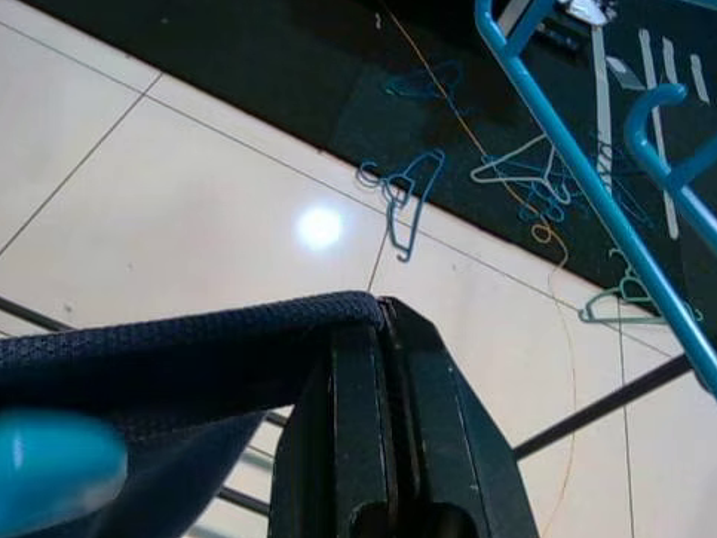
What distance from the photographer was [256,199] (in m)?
1.02

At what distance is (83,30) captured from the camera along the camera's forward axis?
104.8 centimetres

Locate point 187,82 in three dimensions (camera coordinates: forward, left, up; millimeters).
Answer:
(1086, 319, 350)

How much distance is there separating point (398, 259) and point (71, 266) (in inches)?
21.20

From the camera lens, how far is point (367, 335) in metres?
0.09

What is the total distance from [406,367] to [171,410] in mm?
38

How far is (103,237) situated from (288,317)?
87.1cm

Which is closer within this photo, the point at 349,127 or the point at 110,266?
the point at 110,266

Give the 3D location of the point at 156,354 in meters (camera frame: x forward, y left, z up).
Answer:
(0.086, 0.029, -0.012)

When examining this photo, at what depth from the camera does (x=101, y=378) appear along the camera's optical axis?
84mm

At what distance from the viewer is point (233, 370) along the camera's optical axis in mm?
95

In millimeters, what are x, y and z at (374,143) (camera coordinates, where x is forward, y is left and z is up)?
(1188, -32, 251)

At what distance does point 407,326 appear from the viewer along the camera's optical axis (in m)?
0.09

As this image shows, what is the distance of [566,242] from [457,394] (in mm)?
1234

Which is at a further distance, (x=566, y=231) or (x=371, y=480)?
(x=566, y=231)

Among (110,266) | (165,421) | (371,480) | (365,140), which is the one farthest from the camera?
(365,140)

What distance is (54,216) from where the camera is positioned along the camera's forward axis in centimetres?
86.0

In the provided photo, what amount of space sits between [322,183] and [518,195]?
0.43 metres

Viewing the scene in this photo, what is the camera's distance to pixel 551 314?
3.748 feet

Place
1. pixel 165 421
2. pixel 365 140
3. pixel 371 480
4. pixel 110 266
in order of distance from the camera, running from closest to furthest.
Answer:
pixel 371 480, pixel 165 421, pixel 110 266, pixel 365 140

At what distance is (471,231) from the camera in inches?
46.11

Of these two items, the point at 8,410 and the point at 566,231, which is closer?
the point at 8,410

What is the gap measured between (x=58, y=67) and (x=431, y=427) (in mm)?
1116
